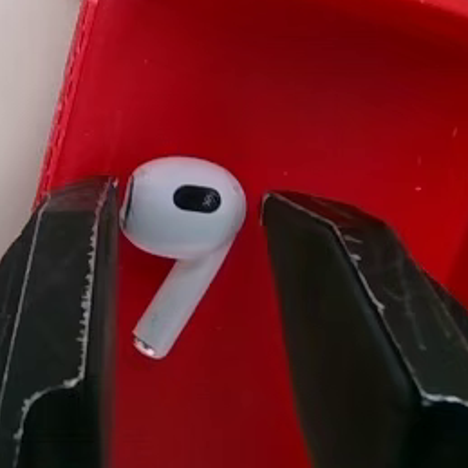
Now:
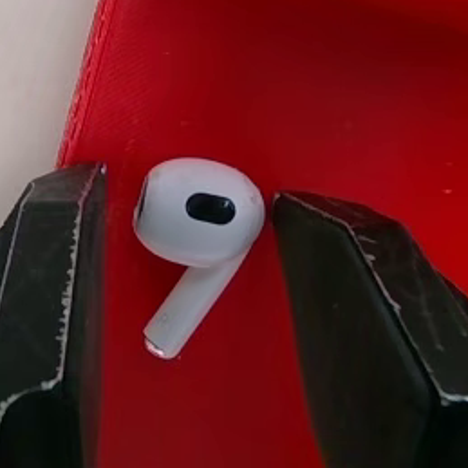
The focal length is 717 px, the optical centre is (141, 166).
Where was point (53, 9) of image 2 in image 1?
[37, 21]
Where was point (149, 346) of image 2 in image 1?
[138, 345]
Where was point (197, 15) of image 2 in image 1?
[174, 24]
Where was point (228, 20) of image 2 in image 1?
[204, 29]
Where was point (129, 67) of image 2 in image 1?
[110, 75]
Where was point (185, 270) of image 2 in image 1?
[173, 264]
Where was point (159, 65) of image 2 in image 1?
[139, 73]
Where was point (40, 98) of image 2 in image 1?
[26, 106]
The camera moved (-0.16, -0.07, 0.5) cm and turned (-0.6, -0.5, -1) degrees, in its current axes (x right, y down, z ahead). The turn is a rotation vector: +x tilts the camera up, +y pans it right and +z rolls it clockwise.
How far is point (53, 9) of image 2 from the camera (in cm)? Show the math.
Same point in image 1: (37, 21)
Lens distortion: small
With the camera's turn undone = (37, 21) rotated by (0.6, 0.5, 1) degrees = (46, 12)
Parallax in x = 46 - 53 = -7 px, too small to triangulate
Depth ≈ 10.4 cm
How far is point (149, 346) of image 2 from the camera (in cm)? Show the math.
Same point in image 1: (138, 345)
Lens distortion: small
With the camera's turn undone = (138, 345) rotated by (0.6, 0.5, 1) degrees = (141, 337)
Parallax in y = 337 - 346 = -9 px, too small to triangulate
Depth ≈ 10.9 cm
